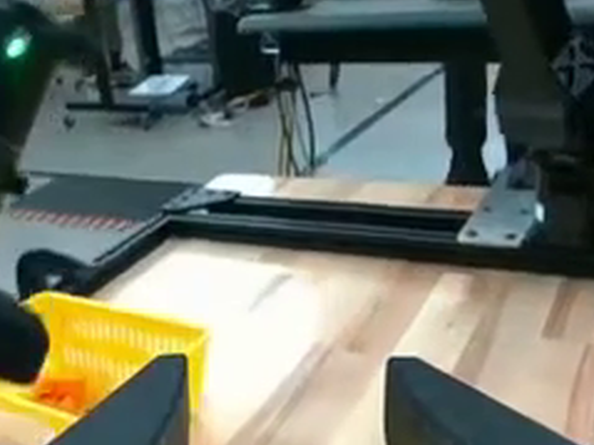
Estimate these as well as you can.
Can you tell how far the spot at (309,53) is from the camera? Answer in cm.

about 109.4 cm

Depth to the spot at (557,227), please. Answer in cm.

about 64.2 cm

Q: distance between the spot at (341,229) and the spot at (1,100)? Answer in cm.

about 43.6 cm

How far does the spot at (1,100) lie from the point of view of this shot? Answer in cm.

about 32.1 cm

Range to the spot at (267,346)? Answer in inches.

about 22.8 in

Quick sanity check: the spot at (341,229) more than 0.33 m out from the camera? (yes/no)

yes

